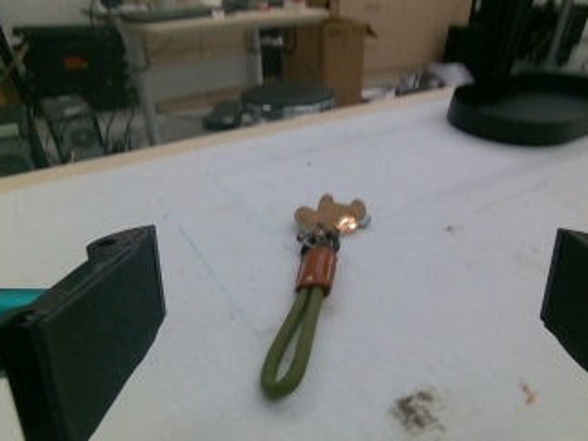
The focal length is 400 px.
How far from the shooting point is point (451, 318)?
0.224 metres

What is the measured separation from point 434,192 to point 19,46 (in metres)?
2.582

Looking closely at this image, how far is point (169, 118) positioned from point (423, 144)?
1.840m

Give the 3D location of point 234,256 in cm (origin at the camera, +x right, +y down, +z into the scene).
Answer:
(-4.1, 2.5, 27.6)

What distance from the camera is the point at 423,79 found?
7.868 ft

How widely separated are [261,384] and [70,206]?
24.2 cm

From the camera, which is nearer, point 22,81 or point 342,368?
point 342,368

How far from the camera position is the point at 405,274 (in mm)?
257

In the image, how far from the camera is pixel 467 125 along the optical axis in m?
0.457

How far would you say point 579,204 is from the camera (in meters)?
0.327

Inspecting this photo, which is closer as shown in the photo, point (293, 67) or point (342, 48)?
point (342, 48)

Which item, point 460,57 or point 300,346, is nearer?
point 300,346

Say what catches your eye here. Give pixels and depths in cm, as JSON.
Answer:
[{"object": "keychain", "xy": [305, 311], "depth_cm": 21.8}, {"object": "small copper charm", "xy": [333, 215], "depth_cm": 30.3}]

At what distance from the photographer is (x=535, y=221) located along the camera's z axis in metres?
0.306

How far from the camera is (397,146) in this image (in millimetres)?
436

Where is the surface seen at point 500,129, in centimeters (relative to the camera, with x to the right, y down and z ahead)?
(23.0, -10.1, 43.2)

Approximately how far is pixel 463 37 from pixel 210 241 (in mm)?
3357

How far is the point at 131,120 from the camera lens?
224.2 centimetres
